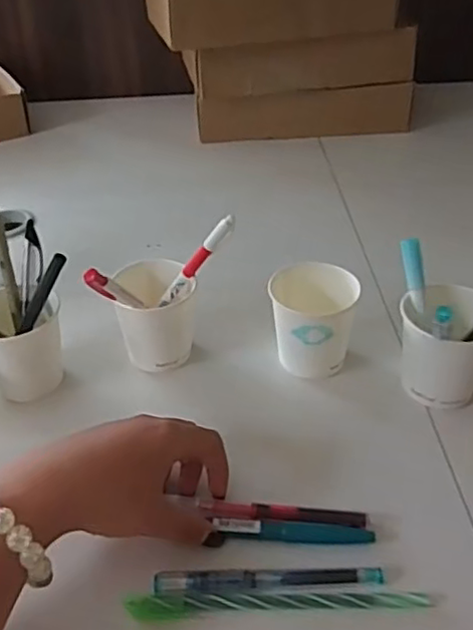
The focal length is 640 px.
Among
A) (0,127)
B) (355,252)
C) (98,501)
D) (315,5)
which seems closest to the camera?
(98,501)

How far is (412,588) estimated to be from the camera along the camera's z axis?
15.01 inches

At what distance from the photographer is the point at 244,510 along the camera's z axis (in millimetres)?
419

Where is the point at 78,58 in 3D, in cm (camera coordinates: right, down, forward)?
(-25.7, -41.9, 100.0)

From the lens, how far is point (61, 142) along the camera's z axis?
0.91 m

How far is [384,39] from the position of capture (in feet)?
2.61

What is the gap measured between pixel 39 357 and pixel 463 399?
31.7 cm

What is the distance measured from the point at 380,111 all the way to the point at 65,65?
1.684 feet

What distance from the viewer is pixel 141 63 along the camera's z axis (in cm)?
102.1

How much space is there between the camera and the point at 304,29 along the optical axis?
775 mm

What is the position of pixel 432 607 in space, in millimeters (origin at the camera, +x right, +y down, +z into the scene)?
(107, 159, 371)

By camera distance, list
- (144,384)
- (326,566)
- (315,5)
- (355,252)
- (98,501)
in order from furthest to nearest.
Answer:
(315,5)
(355,252)
(144,384)
(326,566)
(98,501)

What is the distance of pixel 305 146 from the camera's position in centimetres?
88.3

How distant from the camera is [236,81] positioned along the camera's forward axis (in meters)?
0.81

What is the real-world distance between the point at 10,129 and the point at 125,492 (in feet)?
2.39

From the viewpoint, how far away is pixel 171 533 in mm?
384

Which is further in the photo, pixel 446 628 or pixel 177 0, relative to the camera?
pixel 177 0

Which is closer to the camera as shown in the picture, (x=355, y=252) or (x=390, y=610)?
(x=390, y=610)

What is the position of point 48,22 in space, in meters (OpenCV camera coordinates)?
(-0.298, -0.464, 0.965)

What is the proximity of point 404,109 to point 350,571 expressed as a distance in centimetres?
66.1

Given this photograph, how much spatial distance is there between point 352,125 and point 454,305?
46.1 cm

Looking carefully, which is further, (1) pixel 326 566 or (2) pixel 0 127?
(2) pixel 0 127

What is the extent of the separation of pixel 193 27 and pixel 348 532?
0.60 metres
